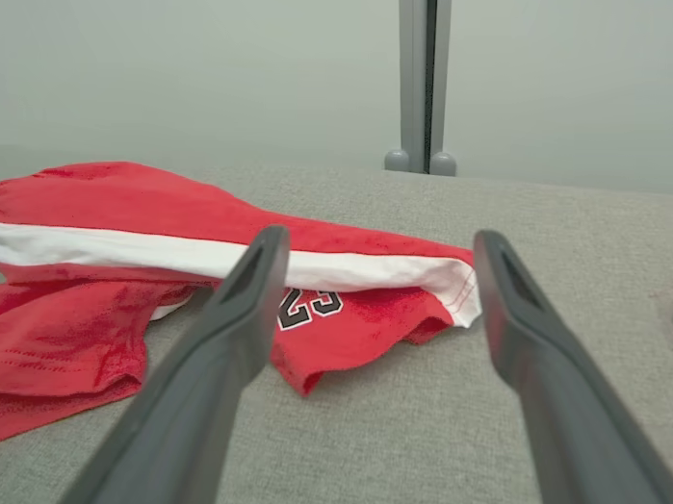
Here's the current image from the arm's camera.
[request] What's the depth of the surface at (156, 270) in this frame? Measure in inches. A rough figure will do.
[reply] 10 inches
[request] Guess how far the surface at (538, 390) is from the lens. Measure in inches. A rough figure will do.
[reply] 3 inches
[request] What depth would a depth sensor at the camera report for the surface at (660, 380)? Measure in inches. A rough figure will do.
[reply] 9 inches
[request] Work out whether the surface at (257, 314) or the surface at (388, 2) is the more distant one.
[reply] The surface at (388, 2)
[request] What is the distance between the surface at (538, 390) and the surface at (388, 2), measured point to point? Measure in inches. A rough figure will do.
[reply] 24 inches
